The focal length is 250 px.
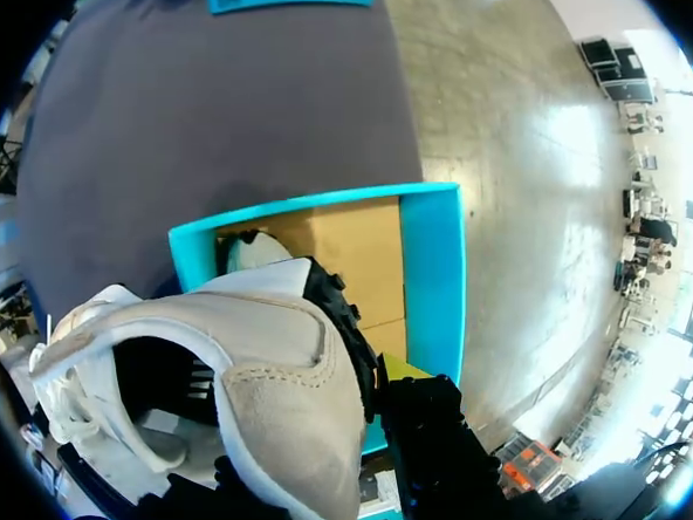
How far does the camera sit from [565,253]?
182.8 cm

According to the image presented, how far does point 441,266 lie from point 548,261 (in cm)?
226.7

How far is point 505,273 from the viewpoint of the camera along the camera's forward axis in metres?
1.57

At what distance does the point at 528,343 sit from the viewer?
1918mm

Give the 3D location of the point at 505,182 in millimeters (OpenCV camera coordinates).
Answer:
(1103, -554, 1409)

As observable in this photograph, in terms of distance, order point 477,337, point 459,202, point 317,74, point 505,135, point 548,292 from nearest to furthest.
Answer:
point 459,202, point 317,74, point 505,135, point 477,337, point 548,292

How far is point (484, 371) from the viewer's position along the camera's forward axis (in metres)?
1.78

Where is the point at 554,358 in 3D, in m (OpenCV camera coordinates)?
(2.836, 1.362, 2.282)

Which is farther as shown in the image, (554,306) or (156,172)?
(554,306)

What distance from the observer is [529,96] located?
134.3 centimetres

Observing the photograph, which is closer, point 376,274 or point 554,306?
point 376,274

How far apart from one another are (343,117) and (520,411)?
3.97m

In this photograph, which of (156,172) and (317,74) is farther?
(317,74)

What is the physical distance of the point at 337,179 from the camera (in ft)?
1.15

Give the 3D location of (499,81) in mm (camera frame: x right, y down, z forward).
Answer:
(1142, -1385, 1241)

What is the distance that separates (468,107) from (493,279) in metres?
1.21

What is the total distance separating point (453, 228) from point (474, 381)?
2.11 m

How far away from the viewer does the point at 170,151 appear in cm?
27.3

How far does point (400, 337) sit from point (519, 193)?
1.70m

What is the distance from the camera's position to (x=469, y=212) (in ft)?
4.50

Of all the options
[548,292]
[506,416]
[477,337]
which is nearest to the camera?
[477,337]

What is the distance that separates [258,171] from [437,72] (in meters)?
1.48

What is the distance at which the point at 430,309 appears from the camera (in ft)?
1.13
